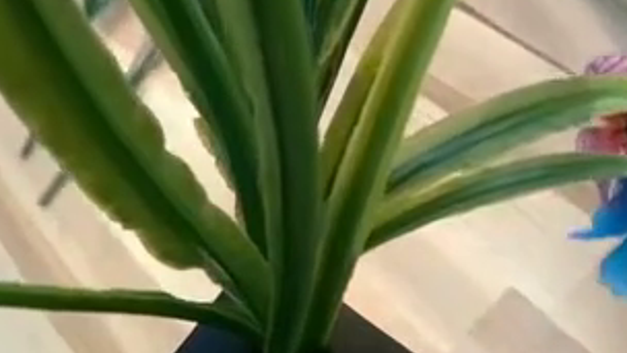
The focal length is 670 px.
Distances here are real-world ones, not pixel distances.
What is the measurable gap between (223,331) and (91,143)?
2.9 centimetres

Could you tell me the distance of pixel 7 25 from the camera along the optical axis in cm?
6.7

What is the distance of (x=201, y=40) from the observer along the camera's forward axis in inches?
3.13

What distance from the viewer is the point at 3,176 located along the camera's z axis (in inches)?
18.84

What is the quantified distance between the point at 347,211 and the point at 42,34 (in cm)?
4.2

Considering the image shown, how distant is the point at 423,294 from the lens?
321 mm

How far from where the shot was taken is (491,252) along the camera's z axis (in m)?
0.31

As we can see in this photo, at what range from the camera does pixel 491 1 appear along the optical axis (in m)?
0.34

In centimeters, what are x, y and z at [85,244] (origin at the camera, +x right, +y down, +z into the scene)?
(-15.1, 4.5, 42.6)

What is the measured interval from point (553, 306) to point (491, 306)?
25mm

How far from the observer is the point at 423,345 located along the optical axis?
31.6cm

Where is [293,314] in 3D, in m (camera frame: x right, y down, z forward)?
(-0.003, 0.018, 0.088)

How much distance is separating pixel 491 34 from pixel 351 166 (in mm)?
269

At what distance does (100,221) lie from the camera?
424mm

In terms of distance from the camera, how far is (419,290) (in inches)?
12.71

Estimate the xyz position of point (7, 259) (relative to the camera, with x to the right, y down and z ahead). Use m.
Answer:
(-0.222, 0.059, 0.457)
